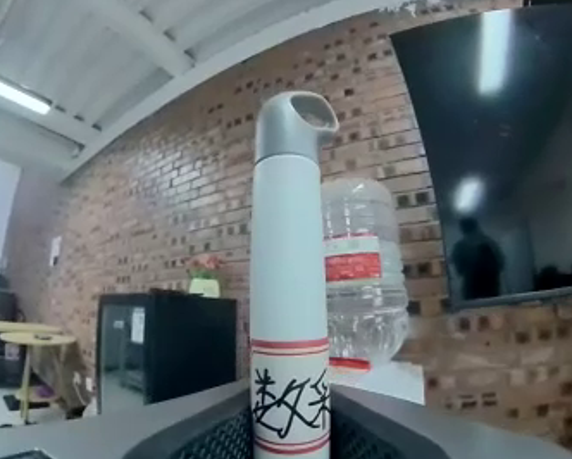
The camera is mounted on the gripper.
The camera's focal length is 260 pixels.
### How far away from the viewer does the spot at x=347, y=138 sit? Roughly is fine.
approx. 109 cm

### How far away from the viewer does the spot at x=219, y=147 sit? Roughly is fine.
approx. 146 cm

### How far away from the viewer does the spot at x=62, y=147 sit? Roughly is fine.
approx. 272 cm

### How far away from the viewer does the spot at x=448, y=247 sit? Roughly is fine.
approx. 46 cm

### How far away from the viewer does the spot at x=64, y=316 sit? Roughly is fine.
approx. 203 cm

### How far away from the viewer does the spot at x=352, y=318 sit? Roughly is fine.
approx. 53 cm

